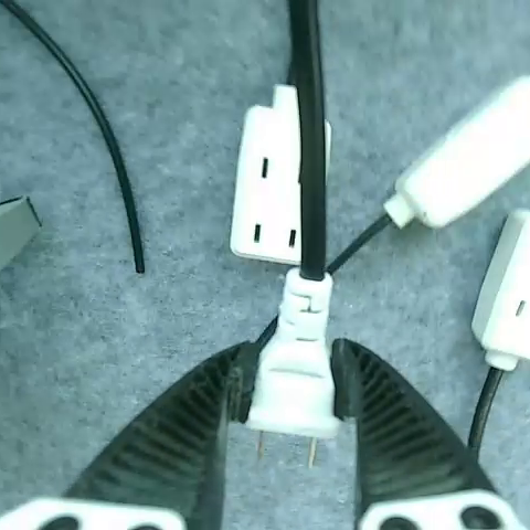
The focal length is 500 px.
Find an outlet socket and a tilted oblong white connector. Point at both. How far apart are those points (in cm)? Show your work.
Outlet socket: pixel (271, 181), depth ≈ 16.2 cm
Tilted oblong white connector: pixel (479, 148), depth ≈ 15.1 cm
Offset across the image ≈ 6.5 cm
Depth offset = 16.2 − 15.1 = 1.1 cm
Straight-line distance = √(offset across the image² + depth offset²) = √(6.5² + 1.1²) = 6.6 cm
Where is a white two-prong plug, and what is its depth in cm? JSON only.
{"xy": [294, 392], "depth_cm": 11.7}
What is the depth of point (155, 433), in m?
0.092
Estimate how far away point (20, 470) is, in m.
0.215
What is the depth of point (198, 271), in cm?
19.2
